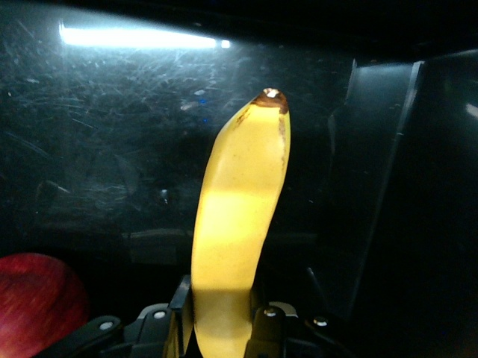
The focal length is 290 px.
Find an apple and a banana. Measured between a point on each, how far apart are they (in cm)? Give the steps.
Apple: at (43, 297), depth ~ 15.6 cm
Banana: at (246, 168), depth ~ 12.4 cm
Offset in the image plane ~ 13.0 cm
Depth offset = 15.6 - 12.4 = 3.2 cm
Total distance = sqrt(offset in the image plane**2 + depth offset**2) = sqrt(13.0**2 + 3.2**2) = 13.4 cm
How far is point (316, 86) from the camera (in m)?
0.177
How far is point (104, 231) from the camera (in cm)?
19.2
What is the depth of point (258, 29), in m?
0.163
